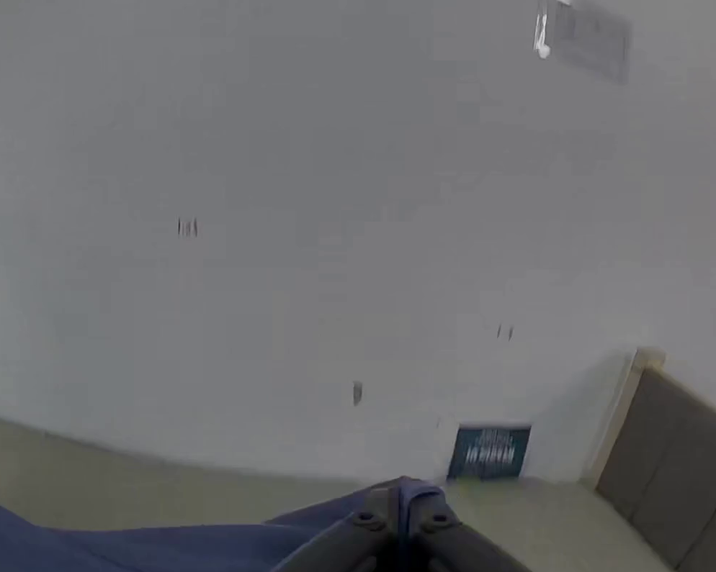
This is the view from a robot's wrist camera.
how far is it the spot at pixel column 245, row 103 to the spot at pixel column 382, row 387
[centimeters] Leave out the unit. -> 55.2
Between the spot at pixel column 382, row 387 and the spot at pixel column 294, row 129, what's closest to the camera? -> spot at pixel column 294, row 129
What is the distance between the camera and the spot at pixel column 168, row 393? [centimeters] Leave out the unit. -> 71.7
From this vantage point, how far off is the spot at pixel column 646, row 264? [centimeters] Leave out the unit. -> 72.4
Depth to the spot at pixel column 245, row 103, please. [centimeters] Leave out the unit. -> 61.8
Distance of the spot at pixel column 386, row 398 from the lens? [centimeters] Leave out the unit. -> 74.9
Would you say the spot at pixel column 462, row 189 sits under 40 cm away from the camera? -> No.
